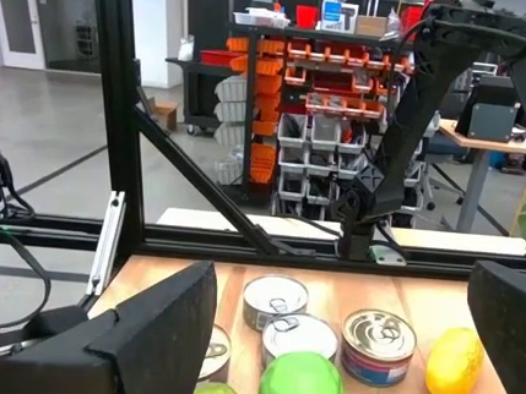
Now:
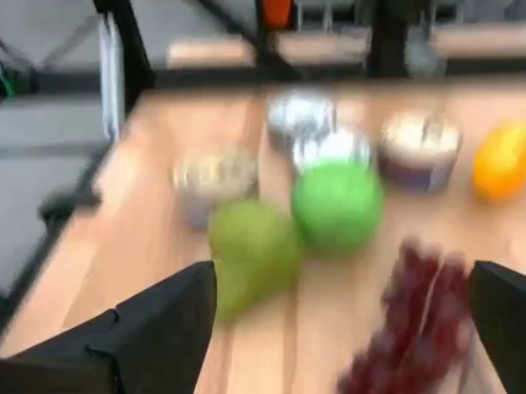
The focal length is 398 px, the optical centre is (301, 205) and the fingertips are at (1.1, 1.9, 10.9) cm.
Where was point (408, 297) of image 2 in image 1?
out of view
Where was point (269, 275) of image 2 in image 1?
out of view
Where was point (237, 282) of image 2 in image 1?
out of view
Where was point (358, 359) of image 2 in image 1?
out of view
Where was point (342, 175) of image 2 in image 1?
[309, 371]
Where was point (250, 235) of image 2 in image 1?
out of view
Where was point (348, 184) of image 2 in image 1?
[315, 380]
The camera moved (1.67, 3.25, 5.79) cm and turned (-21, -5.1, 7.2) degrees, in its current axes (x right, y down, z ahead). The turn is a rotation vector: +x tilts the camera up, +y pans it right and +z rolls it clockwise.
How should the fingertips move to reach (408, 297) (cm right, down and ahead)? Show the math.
Same point in image 1: out of view, so can't triangulate
Estimated depth ~ 27.9 cm
Right of the camera = (x - centre x) * depth / focal length = (408 - 301) * 27.9 / 398 = 7.5 cm
Down from the camera = (y - centre y) * depth / focal length = (297 - 205) * 27.9 / 398 = 6.4 cm
From the fingertips = (right, down, depth) - fingertips = (7.5, 6.4, 27.9) - (1.1, 1.9, 10.9) = (6.4, 4.5, 17.0) cm
Between the fingers? no
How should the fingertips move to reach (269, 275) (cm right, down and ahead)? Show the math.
Same point in image 1: out of view, so can't triangulate
Estimated depth ~ 29.7 cm
Right of the camera = (x - centre x) * depth / focal length = (269 - 301) * 29.7 / 398 = -2.4 cm
Down from the camera = (y - centre y) * depth / focal length = (275 - 205) * 29.7 / 398 = 5.2 cm
From the fingertips = (right, down, depth) - fingertips = (-2.4, 5.2, 29.7) - (1.1, 1.9, 10.9) = (-3.5, 3.3, 18.8) cm
Between the fingers? no
